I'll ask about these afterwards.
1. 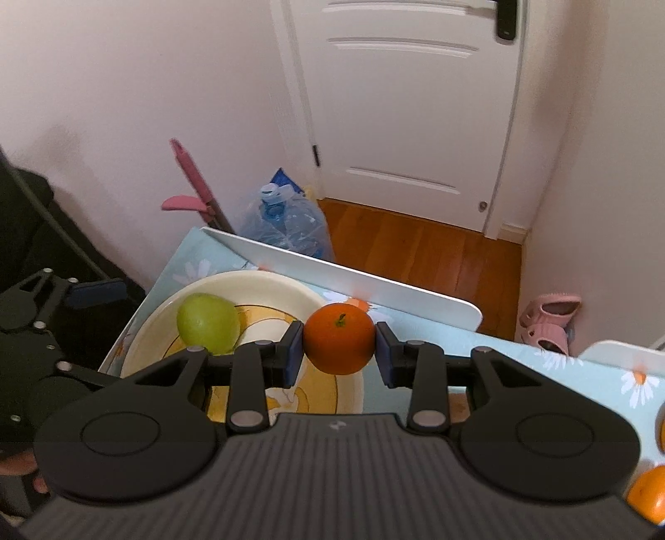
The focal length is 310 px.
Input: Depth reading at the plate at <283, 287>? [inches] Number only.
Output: 9.7
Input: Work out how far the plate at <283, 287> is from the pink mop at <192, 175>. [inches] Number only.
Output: 10.4
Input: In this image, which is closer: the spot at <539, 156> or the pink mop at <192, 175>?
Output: pink mop at <192, 175>
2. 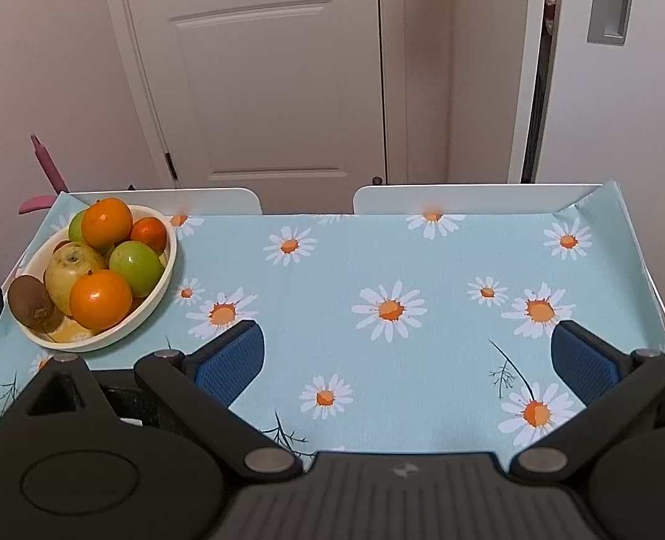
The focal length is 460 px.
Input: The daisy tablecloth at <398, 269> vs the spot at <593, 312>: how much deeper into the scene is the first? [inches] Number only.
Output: 2.8
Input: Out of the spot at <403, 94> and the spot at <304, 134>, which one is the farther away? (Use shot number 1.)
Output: spot at <304, 134>
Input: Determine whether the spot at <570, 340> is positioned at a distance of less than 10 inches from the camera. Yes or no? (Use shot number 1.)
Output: No.
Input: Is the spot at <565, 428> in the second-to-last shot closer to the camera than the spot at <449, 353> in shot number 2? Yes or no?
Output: Yes.
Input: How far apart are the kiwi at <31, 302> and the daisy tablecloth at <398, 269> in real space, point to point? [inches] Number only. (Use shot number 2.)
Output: 14.4
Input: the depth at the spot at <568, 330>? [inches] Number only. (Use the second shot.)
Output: 4.5
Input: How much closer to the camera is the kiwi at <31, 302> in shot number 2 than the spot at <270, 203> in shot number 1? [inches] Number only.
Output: 17.9
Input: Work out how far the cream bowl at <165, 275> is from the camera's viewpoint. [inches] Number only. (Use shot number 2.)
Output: 16.5
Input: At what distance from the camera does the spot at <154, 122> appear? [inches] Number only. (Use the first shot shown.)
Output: 24.7
